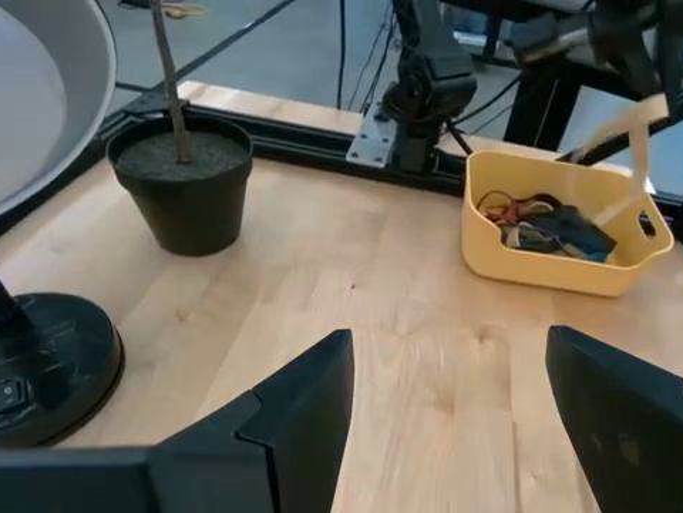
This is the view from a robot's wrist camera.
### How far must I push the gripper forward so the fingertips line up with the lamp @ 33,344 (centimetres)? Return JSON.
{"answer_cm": 18.5}

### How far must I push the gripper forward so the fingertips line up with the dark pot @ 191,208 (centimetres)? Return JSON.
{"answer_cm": 29.3}

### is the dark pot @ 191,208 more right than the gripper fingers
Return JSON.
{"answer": false}

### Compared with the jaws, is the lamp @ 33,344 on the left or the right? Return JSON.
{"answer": "left"}

